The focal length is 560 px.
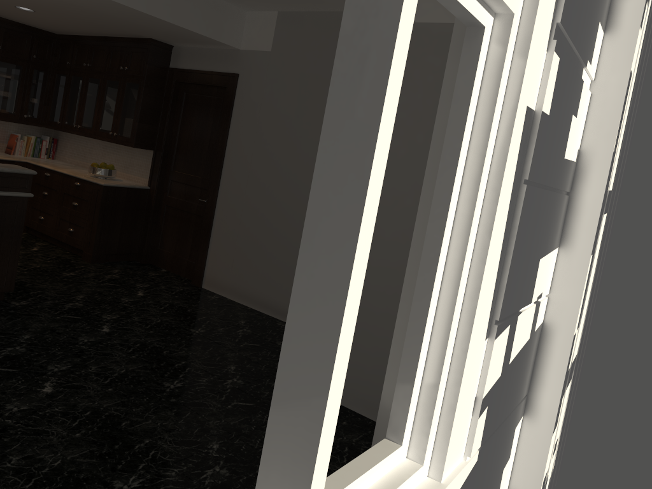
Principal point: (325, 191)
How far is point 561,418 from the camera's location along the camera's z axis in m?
3.13

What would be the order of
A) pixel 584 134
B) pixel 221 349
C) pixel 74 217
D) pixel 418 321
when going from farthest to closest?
pixel 74 217 → pixel 221 349 → pixel 584 134 → pixel 418 321

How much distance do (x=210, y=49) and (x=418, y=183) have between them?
3598 millimetres

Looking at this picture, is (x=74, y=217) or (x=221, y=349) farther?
(x=74, y=217)

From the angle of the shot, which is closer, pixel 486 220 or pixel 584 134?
pixel 486 220

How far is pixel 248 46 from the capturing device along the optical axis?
5.92 metres

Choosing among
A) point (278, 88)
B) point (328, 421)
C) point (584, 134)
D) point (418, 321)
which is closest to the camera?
point (328, 421)

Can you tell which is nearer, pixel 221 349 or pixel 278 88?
pixel 221 349

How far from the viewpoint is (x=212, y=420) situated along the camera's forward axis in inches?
129

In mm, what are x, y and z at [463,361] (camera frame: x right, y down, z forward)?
(469, 584, 1923)

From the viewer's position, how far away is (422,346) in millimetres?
1874

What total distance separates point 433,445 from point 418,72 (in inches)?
92.4

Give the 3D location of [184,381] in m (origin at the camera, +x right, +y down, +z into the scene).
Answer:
(-0.93, 1.26, 3.72)

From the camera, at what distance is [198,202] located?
6.34 m

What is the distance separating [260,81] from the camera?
579cm

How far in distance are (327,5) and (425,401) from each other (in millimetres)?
4047

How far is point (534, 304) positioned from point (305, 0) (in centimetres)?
356

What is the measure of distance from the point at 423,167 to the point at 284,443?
246cm

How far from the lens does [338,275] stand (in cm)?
128

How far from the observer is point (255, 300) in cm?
565

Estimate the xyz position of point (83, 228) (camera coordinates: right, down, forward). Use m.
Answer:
(-2.76, 0.43, 6.40)

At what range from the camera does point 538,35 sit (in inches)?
75.7

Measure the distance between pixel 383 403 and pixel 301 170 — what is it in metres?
3.51
